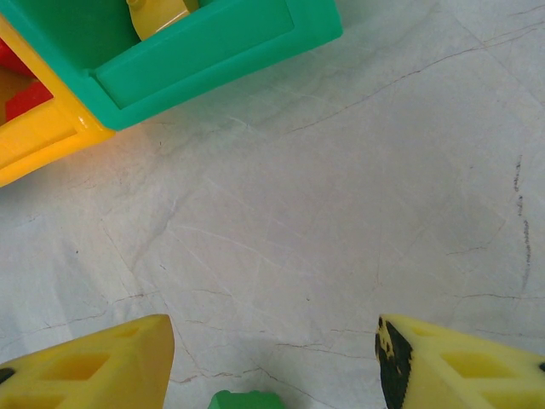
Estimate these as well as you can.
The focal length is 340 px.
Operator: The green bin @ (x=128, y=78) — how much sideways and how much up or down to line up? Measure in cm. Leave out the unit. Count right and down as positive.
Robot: [-6.4, -5.8]
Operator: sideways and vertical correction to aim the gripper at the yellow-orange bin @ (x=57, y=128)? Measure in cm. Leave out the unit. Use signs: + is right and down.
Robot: [-11.4, -3.2]
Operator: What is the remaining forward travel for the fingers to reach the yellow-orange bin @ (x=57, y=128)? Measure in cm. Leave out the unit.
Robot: 10.7
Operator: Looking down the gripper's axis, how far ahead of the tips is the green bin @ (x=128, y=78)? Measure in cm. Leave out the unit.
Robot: 8.8
